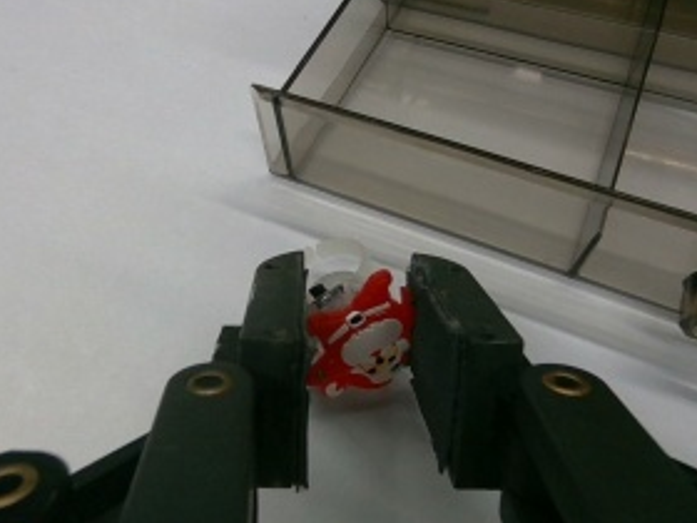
pixel x=546, y=103–the drawer at x=481, y=128 distance:
2.1 cm.
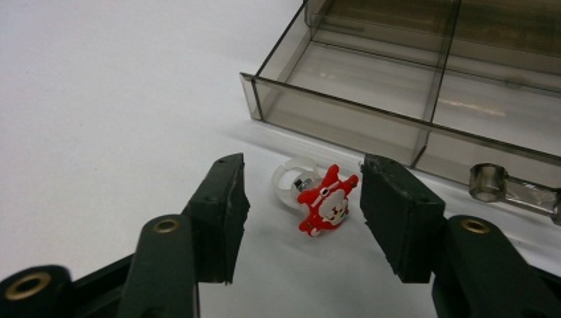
pixel x=541, y=223–the pulled-out drawer at x=369, y=126 distance:
7.4 cm.
